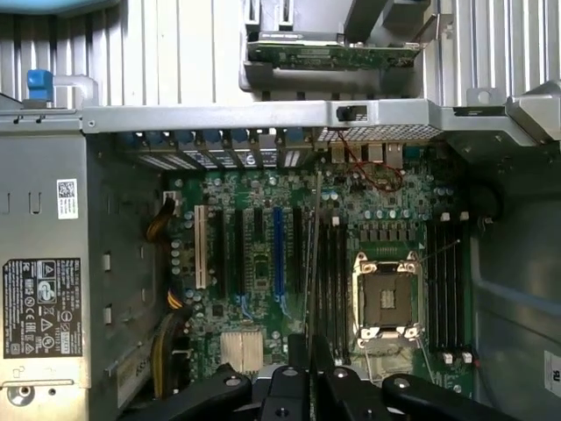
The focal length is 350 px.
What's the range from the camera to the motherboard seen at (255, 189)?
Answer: Around 37.3 centimetres
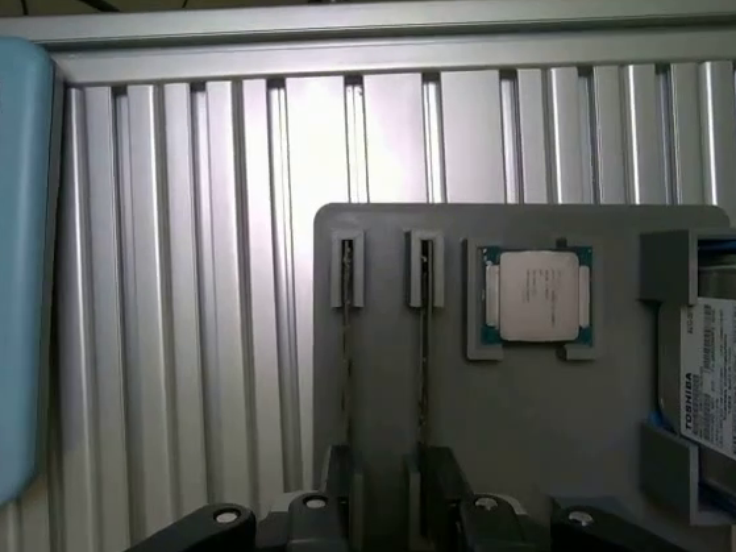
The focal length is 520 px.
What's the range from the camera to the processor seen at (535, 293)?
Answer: Around 24.5 centimetres
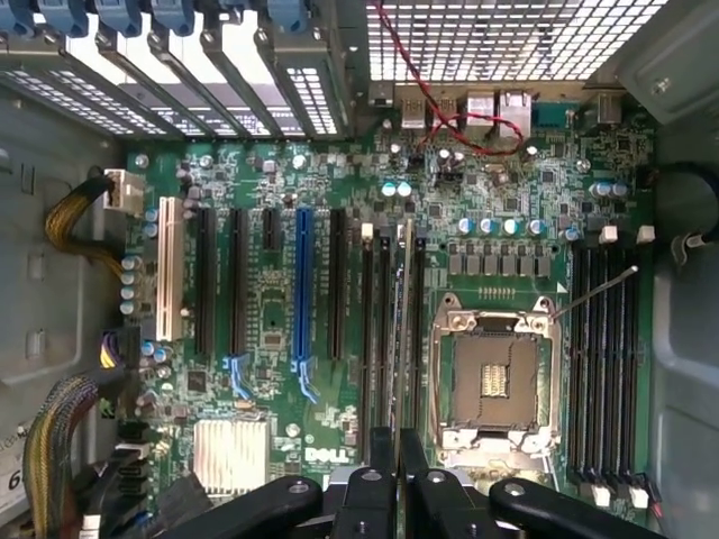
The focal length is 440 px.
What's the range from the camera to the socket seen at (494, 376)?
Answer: Around 26.5 centimetres
